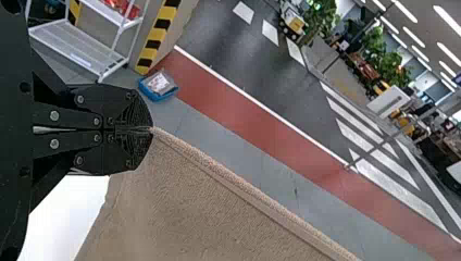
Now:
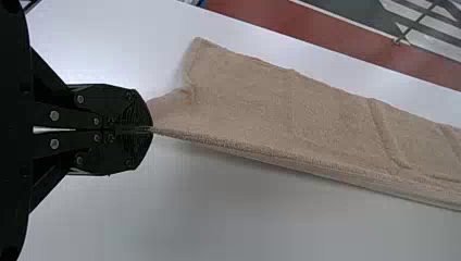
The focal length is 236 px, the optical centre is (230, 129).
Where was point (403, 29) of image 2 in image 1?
[355, 157]
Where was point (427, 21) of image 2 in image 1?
[377, 154]
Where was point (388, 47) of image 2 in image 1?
[338, 170]
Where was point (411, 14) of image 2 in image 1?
[364, 145]
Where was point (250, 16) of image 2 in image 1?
[218, 113]
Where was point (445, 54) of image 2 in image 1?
[386, 189]
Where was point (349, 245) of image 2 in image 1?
out of view
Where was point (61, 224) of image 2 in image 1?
out of view
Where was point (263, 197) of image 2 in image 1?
out of view
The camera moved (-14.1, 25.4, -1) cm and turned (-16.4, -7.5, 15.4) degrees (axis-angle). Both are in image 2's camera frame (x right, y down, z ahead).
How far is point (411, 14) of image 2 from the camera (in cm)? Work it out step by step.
Match in image 1: (364, 145)
Lens distortion: small
With the camera's turn undone = (364, 145) rotated by (16.4, 7.5, -15.4) degrees = (406, 29)
Disparity in y = 29 - 14 = 15 px
Pixels from centre = 29 - 129 = -100 px
Depth = (focal length * move down - pixels from centre * move ahead) / disparity = (236 * 25.4 - (-100) * (-1)) / 15 = (5994.4 - 100) / 15 = 5894.4 / 15 = 393.0 cm
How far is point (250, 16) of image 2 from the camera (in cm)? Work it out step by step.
Match in image 1: (218, 113)
Lens distortion: small
With the camera's turn undone = (218, 113) rotated by (16.4, 7.5, -15.4) degrees = (235, 42)
Disparity in y = 42 - 16 = 26 px
Pixels from centre = 42 - 129 = -87 px
Depth = (focal length * move down - pixels from centre * move ahead) / disparity = (236 * 25.4 - (-87) * (-1)) / 26 = (5994.4 - 87) / 26 = 5907.4 / 26 = 227.2 cm
